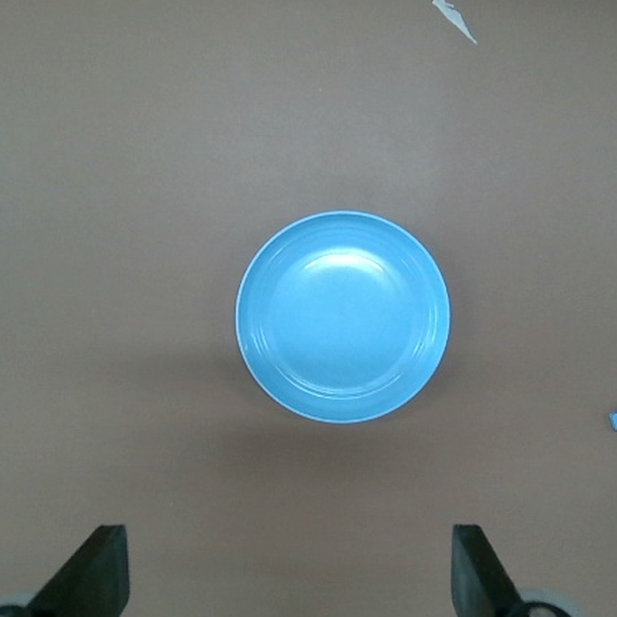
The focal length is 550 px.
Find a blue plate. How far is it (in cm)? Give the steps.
Position in the image: (341, 304)
Edge pixels: (236, 317), (448, 317)
Size in the image = 448 - 236 = 212 px
Physical size ≈ 19.5 cm
Distance = focal length × physical size / size in the image = 550 × 19.5 / 212 = 50.6 cm
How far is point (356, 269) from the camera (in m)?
0.52
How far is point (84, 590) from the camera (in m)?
0.12
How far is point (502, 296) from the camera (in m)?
0.53
